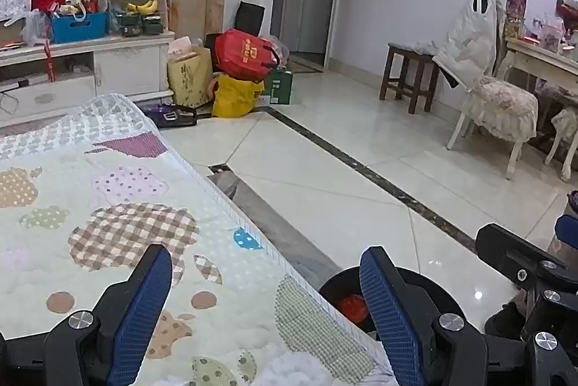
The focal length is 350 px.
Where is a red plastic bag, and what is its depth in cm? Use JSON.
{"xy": [246, 56], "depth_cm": 189.1}
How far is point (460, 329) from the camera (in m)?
0.070
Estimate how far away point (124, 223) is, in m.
0.345
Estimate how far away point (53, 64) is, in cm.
152.5
